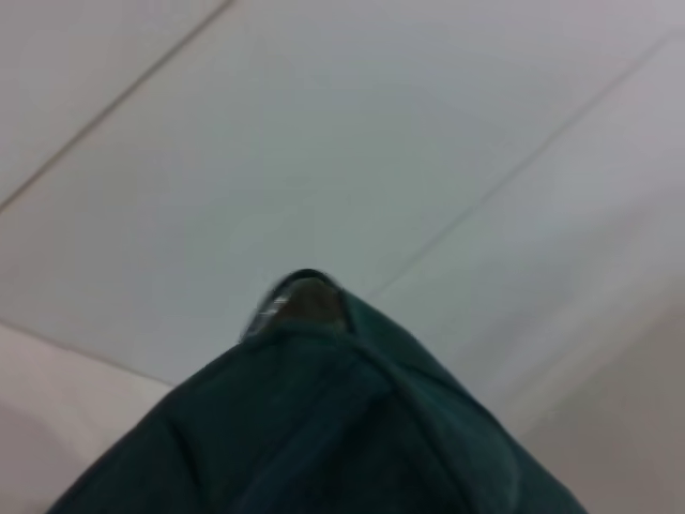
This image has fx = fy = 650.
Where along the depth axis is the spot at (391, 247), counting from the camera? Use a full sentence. Measured from the camera, the spot at (391, 247) is 62.7 cm away.
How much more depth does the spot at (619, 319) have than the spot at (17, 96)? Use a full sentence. The range offset of the spot at (619, 319) beyond the spot at (17, 96) is 102.0 cm.
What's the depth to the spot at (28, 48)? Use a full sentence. The camera is separated from the spot at (28, 48) by 31.2 cm.
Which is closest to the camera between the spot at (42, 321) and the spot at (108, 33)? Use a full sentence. Comparing the spot at (42, 321) with the spot at (108, 33), the nearer to the camera is the spot at (108, 33).
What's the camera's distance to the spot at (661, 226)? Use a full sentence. From the lens, the spot at (661, 226) is about 107.4 cm away.
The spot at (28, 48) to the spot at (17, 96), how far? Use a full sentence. The straight-line distance between the spot at (28, 48) and the spot at (17, 96) is 2.6 cm.
